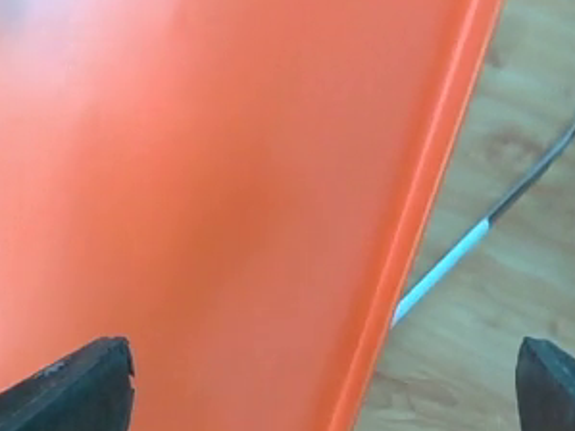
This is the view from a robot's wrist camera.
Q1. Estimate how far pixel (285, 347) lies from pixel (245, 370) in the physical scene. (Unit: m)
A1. ~0.012m.

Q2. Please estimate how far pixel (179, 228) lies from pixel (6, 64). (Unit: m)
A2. ~0.057m.

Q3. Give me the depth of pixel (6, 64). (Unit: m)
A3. ~0.207m.

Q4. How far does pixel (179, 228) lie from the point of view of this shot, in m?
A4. ~0.215m.

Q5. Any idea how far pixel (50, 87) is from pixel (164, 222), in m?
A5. ~0.043m.

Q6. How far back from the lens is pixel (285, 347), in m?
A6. ~0.223m.

